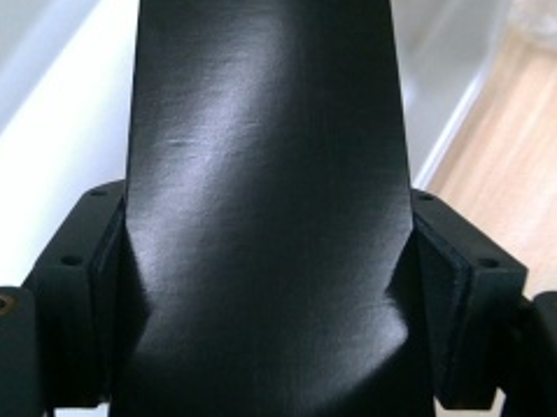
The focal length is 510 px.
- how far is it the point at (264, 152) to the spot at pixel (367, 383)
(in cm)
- 4.6 centimetres.
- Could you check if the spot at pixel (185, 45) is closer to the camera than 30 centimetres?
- Yes.
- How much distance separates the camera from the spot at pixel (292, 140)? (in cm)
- 10.0 centimetres.
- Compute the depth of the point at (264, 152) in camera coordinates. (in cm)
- 9.9 centimetres.
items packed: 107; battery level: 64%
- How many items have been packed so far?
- So far, 107 items have been packed.
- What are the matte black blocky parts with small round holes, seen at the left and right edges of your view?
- Parts of your gripper
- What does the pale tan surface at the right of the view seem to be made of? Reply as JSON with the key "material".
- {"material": "wood or wood-look laminate"}
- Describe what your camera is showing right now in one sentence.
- A glossy black object with a smooth, slightly creased surface fills the middle of the view between black gripper parts, with a blurry white surface and some light wood behind it.
